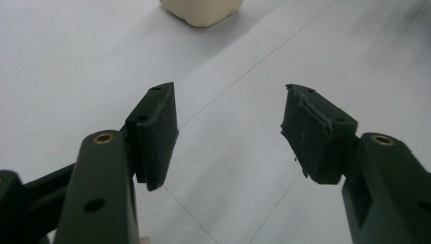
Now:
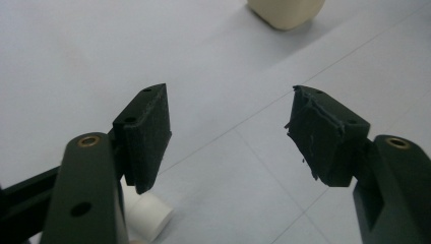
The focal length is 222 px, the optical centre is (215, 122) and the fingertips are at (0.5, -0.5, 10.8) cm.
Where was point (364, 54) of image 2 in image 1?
[300, 42]
